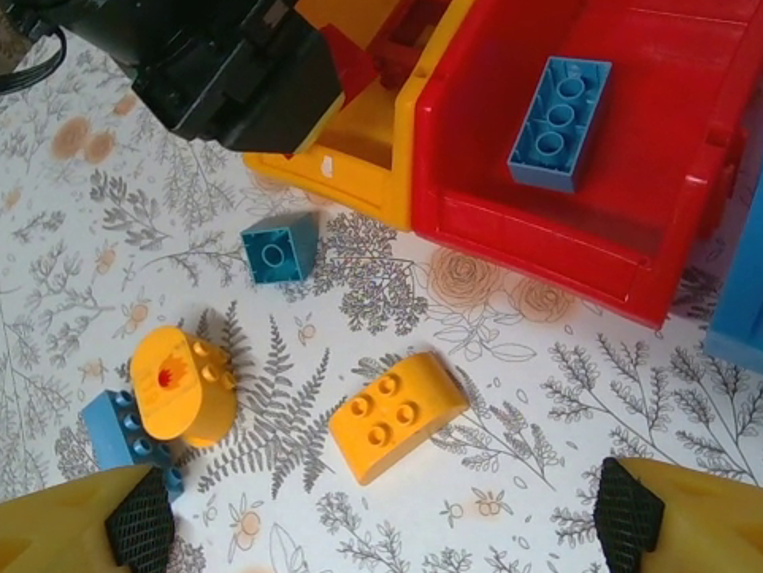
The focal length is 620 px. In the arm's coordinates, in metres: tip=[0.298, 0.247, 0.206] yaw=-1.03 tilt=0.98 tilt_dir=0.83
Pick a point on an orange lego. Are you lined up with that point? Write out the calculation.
Orange lego: at (402, 419)
Where the gripper would land if lowered straight down: (563, 543)
Error right in the picture: about -0.059 m
Error up in the picture: about 0.051 m
Picture right, in the arm's axes = (cos(yaw), sin(yaw)) = (cos(-1.03), sin(-1.03)) = (0.515, -0.857)
Picture up, in the arm's axes = (-sin(yaw), cos(yaw)) = (0.857, 0.515)
Move = error right * picture right + error up * picture up = -0.059 * (0.515, -0.857) + 0.051 * (0.857, 0.515) = (0.013, 0.077) m
Goal = tip + move = (0.298, 0.247) + (0.013, 0.077) = (0.311, 0.324) m
Length of the move = sqrt(0.013^2 + 0.077^2) = 0.078 m
Lined up (within 0.02 m)? 0.078 >= 0.02, so no
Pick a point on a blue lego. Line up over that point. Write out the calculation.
Blue lego: at (560, 119)
Where the gripper would land if lowered straight down: (563, 543)
Error right in the picture: about 0.030 m
Error up in the picture: about 0.188 m
Picture right, in the arm's axes = (cos(yaw), sin(yaw)) = (cos(-1.03), sin(-1.03)) = (0.515, -0.857)
Picture up, in the arm's axes = (-sin(yaw), cos(yaw)) = (0.857, 0.515)
Move = error right * picture right + error up * picture up = 0.030 * (0.515, -0.857) + 0.188 * (0.857, 0.515) = (0.177, 0.071) m
Goal = tip + move = (0.298, 0.247) + (0.177, 0.071) = (0.475, 0.318) m
Length of the move = sqrt(0.177^2 + 0.071^2) = 0.191 m
Lined up before moving (within 0.02 m)? 0.191 >= 0.02, so no
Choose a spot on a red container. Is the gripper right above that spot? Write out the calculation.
Red container: at (562, 257)
Where the gripper would land if lowered straight down: (563, 543)
Error right in the picture: about 0.020 m
Error up in the picture: about 0.106 m
Picture right, in the arm's axes = (cos(yaw), sin(yaw)) = (cos(-1.03), sin(-1.03)) = (0.515, -0.857)
Picture up, in the arm's axes = (-sin(yaw), cos(yaw)) = (0.857, 0.515)
Move = error right * picture right + error up * picture up = 0.020 * (0.515, -0.857) + 0.106 * (0.857, 0.515) = (0.101, 0.037) m
Goal = tip + move = (0.298, 0.247) + (0.101, 0.037) = (0.399, 0.284) m
Length of the move = sqrt(0.101^2 + 0.037^2) = 0.108 m
Lined up (within 0.02 m)? 0.108 >= 0.02, so no
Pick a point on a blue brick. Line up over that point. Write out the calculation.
Blue brick: at (110, 423)
Where the gripper would land if lowered straight down: (563, 543)
Error right in the picture: about -0.219 m
Error up in the picture: about 0.063 m
Picture right, in the arm's axes = (cos(yaw), sin(yaw)) = (cos(-1.03), sin(-1.03)) = (0.515, -0.857)
Picture up, in the arm's axes = (-sin(yaw), cos(yaw)) = (0.857, 0.515)
Move = error right * picture right + error up * picture up = -0.219 * (0.515, -0.857) + 0.063 * (0.857, 0.515) = (-0.059, 0.220) m
Goal = tip + move = (0.298, 0.247) + (-0.059, 0.220) = (0.239, 0.467) m
Length of the move = sqrt((-0.059)^2 + 0.220^2) = 0.228 m
Lined up before moving (within 0.02 m)? 0.228 >= 0.02, so no
